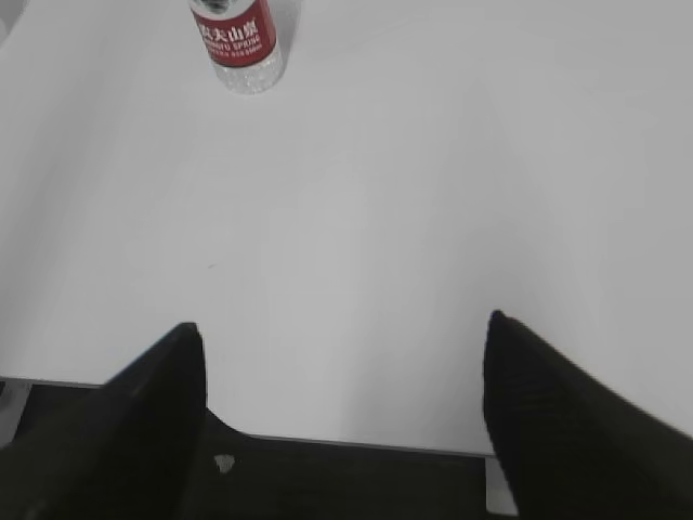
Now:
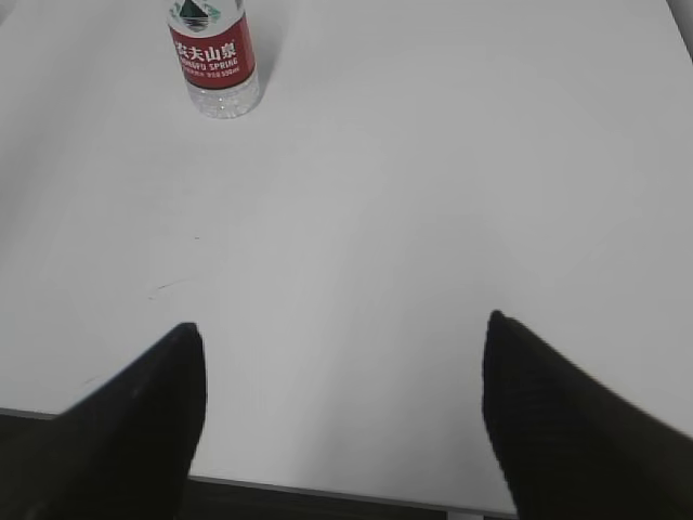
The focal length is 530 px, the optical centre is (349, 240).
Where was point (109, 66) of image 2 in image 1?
[136, 46]
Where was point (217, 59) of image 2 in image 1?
[240, 38]
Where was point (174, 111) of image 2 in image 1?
[202, 89]
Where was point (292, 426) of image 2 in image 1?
[334, 387]
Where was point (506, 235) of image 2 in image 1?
[528, 199]
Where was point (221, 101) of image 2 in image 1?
[246, 78]
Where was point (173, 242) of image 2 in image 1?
[213, 221]
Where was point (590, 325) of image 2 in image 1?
[610, 284]
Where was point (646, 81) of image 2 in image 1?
[673, 27]
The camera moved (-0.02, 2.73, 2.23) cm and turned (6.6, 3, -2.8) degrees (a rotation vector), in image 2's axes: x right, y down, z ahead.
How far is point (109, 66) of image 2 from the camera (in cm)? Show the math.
In image 1: (136, 46)
Lens distortion: small
Without the rotation = (136, 46) rotated by (-6.6, -3, 2.8) degrees = (120, 99)
Shift in y = 99 - 66 = 33 px
Pixels from centre = 99 - 240 = -141 px
Depth = (focal length × move down - pixels from centre × move ahead) / shift = (530 × 2.73 - (-141) × 2.23) / 33 = (1446.9 - (-314.43)) / 33 = 1761.33 / 33 = 53.4 cm
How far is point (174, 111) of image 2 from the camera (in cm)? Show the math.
In image 1: (202, 89)
Lens distortion: small
Without the rotation = (202, 89) rotated by (-6.6, -3, 2.8) degrees = (182, 144)
Shift in y = 144 - 111 = 33 px
Pixels from centre = 144 - 240 = -96 px
Depth = (focal length × move down - pixels from centre × move ahead) / shift = (530 × 2.73 - (-96) × 2.23) / 33 = (1446.9 - (-214.08)) / 33 = 1660.98 / 33 = 50.3 cm
